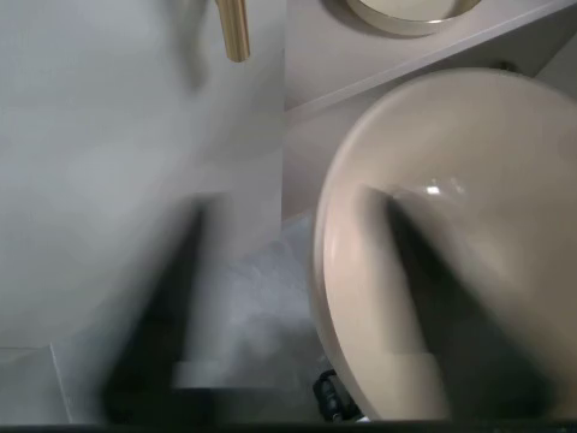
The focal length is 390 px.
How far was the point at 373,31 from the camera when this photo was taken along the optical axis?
36.9 centimetres

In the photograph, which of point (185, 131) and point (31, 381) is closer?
point (185, 131)

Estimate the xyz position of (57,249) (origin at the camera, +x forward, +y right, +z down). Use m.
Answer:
(0.299, -0.185, 0.026)

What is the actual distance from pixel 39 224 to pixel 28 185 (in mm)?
49

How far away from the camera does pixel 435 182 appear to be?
0.658 ft

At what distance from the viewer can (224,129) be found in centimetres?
27.6

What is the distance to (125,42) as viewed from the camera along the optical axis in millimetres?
172

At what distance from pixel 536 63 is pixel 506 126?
0.443 m

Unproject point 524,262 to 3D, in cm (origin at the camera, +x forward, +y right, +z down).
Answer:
(19.2, 11.3, 2.2)

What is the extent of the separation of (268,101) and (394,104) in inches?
5.05

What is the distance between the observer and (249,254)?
0.698 meters

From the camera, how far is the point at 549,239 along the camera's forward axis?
188 mm

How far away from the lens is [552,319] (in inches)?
7.11

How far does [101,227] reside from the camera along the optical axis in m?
0.307

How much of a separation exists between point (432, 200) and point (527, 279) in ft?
0.188

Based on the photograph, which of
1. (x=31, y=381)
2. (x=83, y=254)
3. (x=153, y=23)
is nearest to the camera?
(x=153, y=23)

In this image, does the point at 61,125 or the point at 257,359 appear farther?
the point at 257,359
